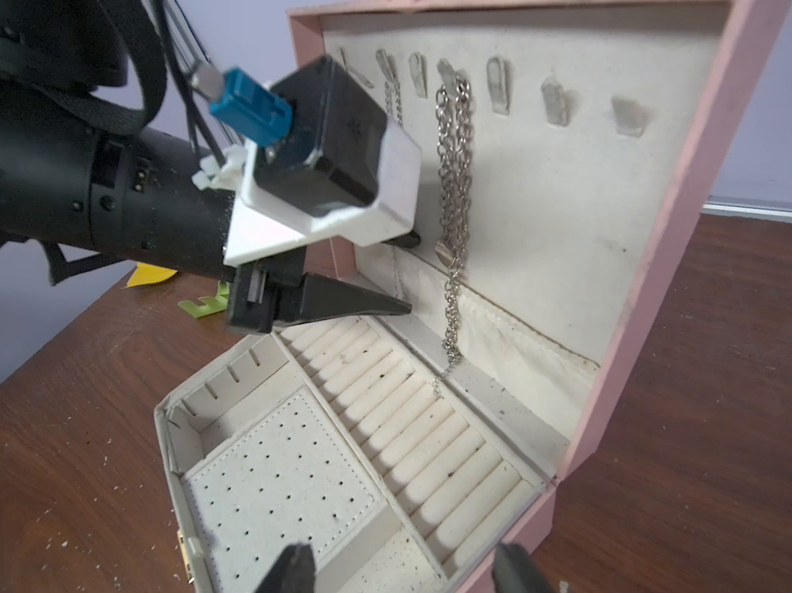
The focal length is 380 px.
Query: Would the gripper still be short of the jewelry box at <651, 245> after advancing 3cm in the direction it points? True or false?
Result: True
Query: For the fingers to point straight at the jewelry box at <651, 245>, how much horizontal and vertical travel is needed, in cm? Tell me briefly.
Result: Move 7.9cm to the right and 6.1cm up to align with the jewelry box at <651, 245>.
